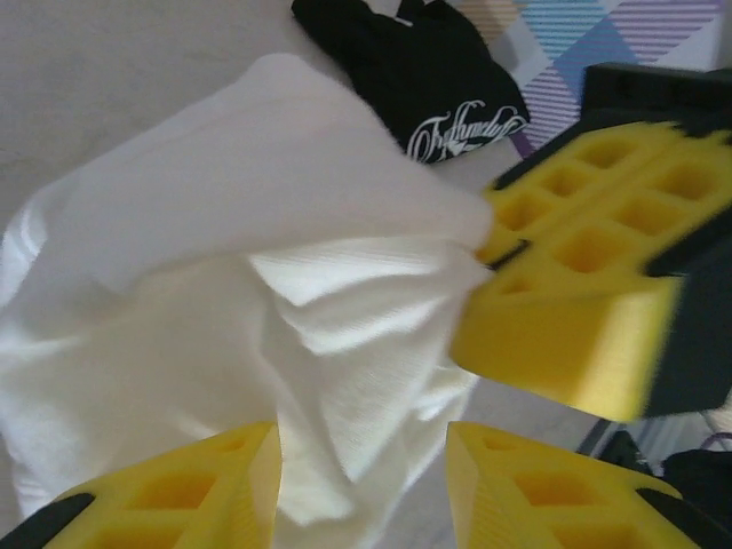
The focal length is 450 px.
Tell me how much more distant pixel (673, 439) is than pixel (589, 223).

19.5 inches

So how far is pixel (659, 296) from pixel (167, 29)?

18.2 inches

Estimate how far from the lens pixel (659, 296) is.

2.8 inches

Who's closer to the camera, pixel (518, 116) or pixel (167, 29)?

pixel (167, 29)

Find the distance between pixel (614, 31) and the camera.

22.8 inches

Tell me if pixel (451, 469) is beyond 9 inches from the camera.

no

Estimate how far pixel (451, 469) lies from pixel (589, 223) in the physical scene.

2.2 inches

